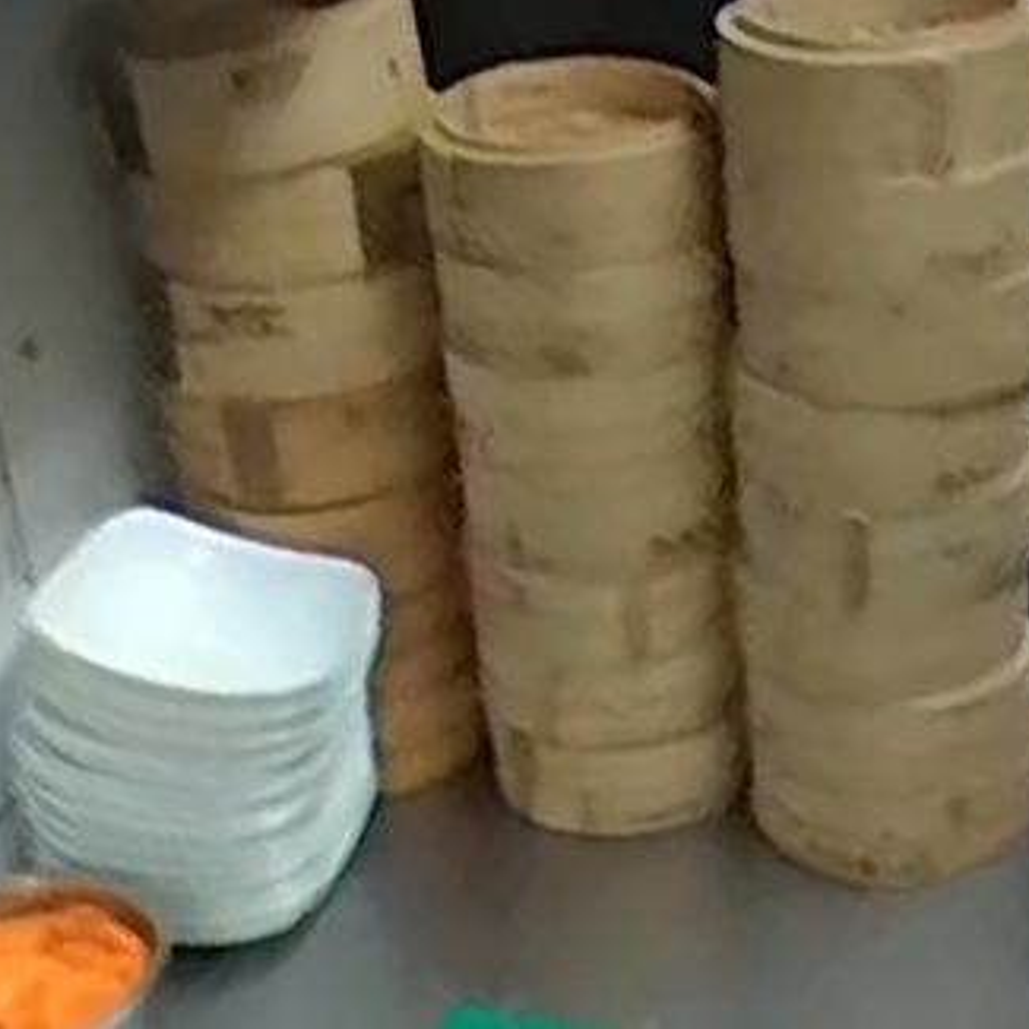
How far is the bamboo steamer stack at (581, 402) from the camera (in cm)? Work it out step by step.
Edges: (561, 56), (631, 838)
Physical span ≈ 42.6 cm
Apparent span = √((631 − 561)² + (838 − 56)²) = 785 px
Focal length ≈ 2030 px
Distance = focal length × physical span ÷ apparent span = 2030 × 42.6 ÷ 785 = 110.2 cm
